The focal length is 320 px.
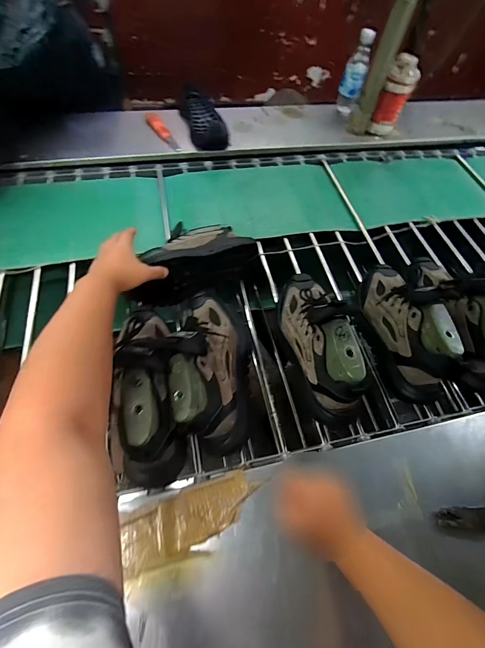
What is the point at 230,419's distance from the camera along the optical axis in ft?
1.624

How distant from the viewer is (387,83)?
0.938 m

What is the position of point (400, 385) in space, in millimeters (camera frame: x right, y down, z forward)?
(283, 109, 575)

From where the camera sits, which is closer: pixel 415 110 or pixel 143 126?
pixel 143 126

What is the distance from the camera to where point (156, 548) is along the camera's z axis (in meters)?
0.419

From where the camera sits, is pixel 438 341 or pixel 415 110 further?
pixel 415 110

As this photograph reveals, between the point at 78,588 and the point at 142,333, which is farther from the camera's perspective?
the point at 142,333

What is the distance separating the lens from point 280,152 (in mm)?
1031

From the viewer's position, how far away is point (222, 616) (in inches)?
15.84

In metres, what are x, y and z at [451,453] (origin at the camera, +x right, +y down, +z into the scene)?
(0.356, 0.220, 0.546)

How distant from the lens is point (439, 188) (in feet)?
3.331

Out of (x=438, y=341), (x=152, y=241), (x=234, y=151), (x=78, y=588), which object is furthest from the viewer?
(x=234, y=151)

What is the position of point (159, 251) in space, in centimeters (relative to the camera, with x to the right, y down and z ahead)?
(-15.9, -13.8, 61.1)

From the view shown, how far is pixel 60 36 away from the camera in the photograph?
88.4 cm

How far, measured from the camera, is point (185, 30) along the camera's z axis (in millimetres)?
2093

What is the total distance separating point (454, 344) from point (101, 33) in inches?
67.34

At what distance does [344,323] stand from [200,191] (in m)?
0.585

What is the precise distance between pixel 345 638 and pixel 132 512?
354 mm

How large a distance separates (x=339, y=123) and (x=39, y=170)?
0.963m

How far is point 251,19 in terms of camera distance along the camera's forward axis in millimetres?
2044

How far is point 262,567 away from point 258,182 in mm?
867

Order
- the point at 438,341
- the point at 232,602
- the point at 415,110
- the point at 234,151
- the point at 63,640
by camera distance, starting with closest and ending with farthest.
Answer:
1. the point at 63,640
2. the point at 232,602
3. the point at 438,341
4. the point at 234,151
5. the point at 415,110

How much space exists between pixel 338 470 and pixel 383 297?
0.332m
